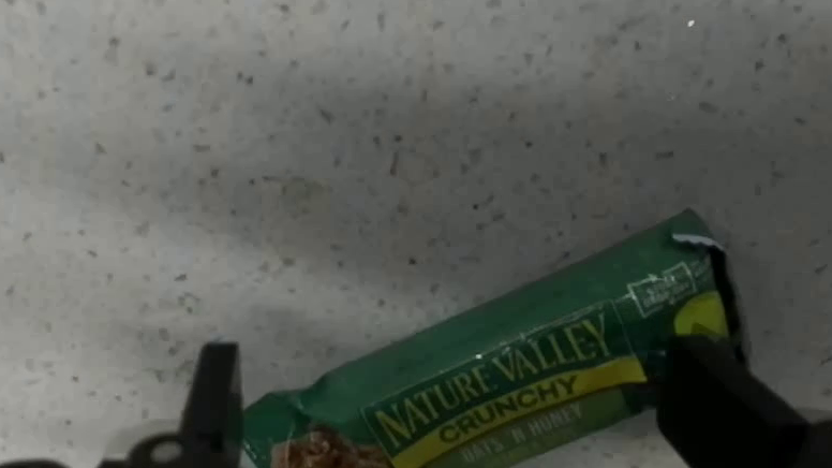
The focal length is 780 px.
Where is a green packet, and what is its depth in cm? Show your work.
Position in the image: (536, 368)
Edges: (466, 311), (530, 457)
Span in pixels = sqrt((530 - 466)^2 + (457 - 311)^2) = 159 px
Physical span ≈ 4.1 cm
Distance from the camera = focal length * physical span / span in pixels = 780 * 4.1 / 159 = 20.1 cm
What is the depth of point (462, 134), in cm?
18.6
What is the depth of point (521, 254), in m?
0.201
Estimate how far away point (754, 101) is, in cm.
18.3
